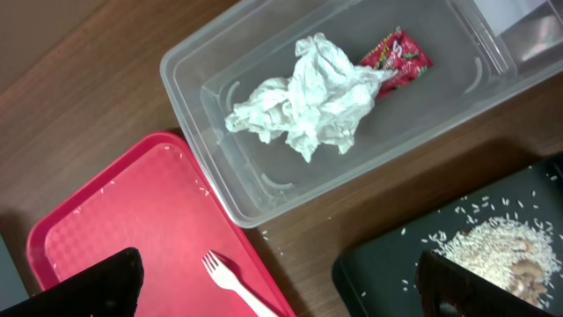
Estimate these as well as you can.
Note to self: check how much farther the spot at pixel (97, 185) is from the camera than the spot at pixel (255, 123).
A) 3.6 cm B) 16.4 cm C) 7.7 cm D) 34.9 cm
=> C
Note to self: check how much farther the spot at pixel (148, 48) is from the camera than the spot at pixel (464, 22).
A) 13.3 cm B) 8.3 cm C) 3.3 cm D) 5.2 cm
=> B
How far back from the lens is the spot at pixel (410, 195)?
A) 65.1 cm B) 15.9 cm C) 32.1 cm
=> C
The spot at pixel (97, 185) is how far from the spot at pixel (464, 22)?
A) 49.8 cm B) 14.5 cm C) 26.9 cm D) 92.4 cm
=> A
What's the distance to the spot at pixel (297, 269) from the camera position?
A) 34.4 cm B) 58.7 cm
=> A
How far does the camera sit from the spot at pixel (391, 144)?
A) 9.5 cm B) 21.4 cm C) 32.2 cm D) 14.2 cm
=> C
Q: distance between the spot at pixel (255, 123) and the spot at pixel (148, 48)?
A) 20.4 cm B) 6.1 cm C) 11.1 cm D) 37.6 cm
=> A
